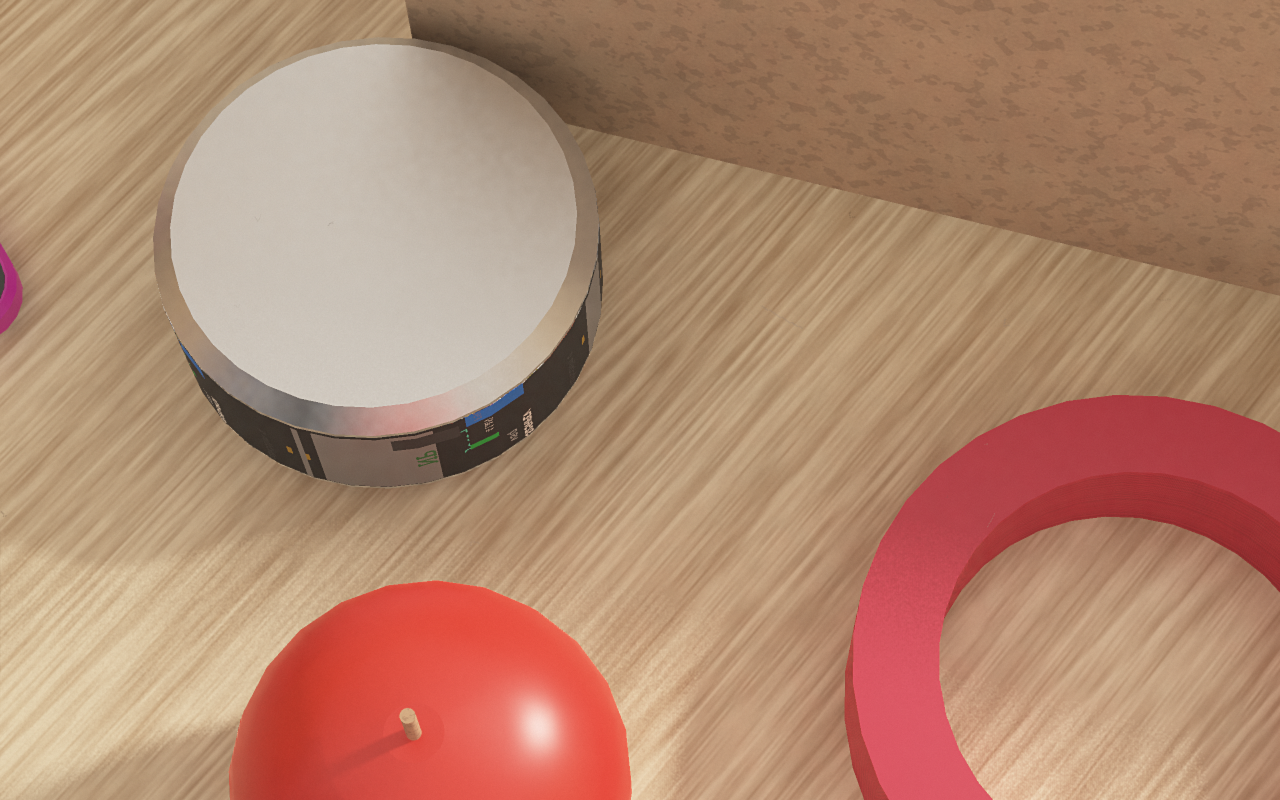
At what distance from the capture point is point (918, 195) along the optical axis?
0.498 meters

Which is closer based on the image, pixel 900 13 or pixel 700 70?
pixel 900 13

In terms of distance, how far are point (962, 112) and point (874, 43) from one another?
0.025 metres

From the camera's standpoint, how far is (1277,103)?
43.2 cm

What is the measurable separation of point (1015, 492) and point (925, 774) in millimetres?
56

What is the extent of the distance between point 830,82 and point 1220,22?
0.267 ft

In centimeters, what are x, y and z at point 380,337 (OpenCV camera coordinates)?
(-4.8, -1.2, 45.5)

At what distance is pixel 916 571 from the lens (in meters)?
0.447

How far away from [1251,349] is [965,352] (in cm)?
5.7

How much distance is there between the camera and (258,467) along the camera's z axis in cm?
48.2

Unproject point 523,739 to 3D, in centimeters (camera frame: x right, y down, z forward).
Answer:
(-1.9, 5.5, 39.8)

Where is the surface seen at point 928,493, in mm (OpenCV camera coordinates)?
(53, 17, 453)

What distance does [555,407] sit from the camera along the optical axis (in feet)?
1.576

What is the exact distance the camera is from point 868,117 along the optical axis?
47.5cm

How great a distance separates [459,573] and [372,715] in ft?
0.258

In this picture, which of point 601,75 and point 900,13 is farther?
point 601,75

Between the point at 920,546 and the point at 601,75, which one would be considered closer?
the point at 920,546

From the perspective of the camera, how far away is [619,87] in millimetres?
492

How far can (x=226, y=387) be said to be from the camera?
17.91 inches

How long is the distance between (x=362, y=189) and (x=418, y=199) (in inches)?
0.43

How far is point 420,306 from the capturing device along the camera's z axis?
17.99 inches
